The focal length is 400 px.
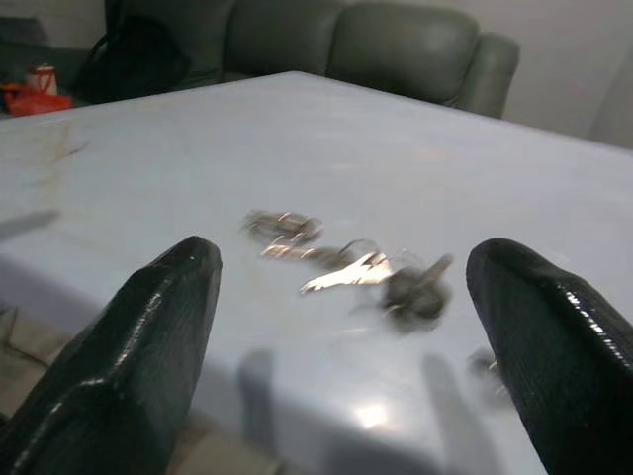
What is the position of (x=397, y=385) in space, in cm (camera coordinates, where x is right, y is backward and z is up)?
(3.3, -17.0, -6.6)

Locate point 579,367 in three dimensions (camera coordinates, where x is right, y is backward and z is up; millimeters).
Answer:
(41, -64, -22)

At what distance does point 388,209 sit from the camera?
1.080 feet

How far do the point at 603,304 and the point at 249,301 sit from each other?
16.2cm

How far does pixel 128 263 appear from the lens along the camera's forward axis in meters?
0.217

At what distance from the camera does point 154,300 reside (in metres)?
0.068

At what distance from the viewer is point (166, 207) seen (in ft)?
0.909

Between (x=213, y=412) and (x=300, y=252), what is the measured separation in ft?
0.338

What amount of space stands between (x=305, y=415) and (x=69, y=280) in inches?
5.40

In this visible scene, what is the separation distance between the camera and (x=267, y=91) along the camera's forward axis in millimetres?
699

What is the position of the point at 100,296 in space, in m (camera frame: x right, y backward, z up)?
(-0.107, -0.196, -0.032)

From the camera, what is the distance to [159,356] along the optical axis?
0.214 feet

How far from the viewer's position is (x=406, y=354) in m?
0.187

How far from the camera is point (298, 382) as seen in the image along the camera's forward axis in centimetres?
16.5

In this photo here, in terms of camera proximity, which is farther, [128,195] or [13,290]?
[128,195]

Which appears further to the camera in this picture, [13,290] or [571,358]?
[13,290]

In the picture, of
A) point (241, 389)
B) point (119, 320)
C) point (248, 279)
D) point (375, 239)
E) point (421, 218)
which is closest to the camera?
point (119, 320)

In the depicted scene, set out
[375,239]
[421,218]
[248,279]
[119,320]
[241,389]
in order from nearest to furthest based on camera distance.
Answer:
[119,320], [241,389], [248,279], [375,239], [421,218]

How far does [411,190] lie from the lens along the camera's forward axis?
37.7cm

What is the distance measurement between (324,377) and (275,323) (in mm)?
39

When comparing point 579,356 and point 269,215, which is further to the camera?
point 269,215

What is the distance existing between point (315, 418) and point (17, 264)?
0.589 feet

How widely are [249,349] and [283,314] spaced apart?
0.094 ft
